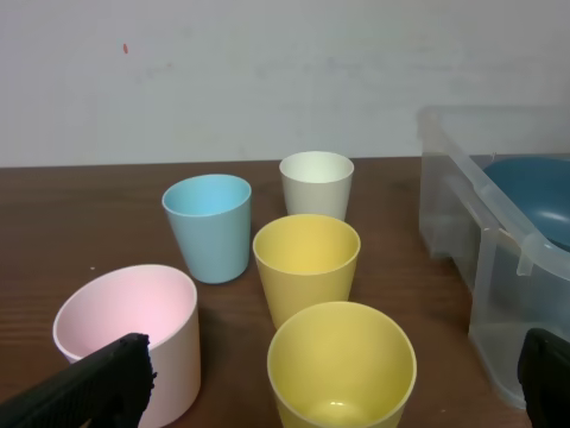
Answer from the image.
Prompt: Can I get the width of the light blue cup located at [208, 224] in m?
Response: Roughly 0.066 meters.

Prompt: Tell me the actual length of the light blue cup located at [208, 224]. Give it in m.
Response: Roughly 0.100 meters.

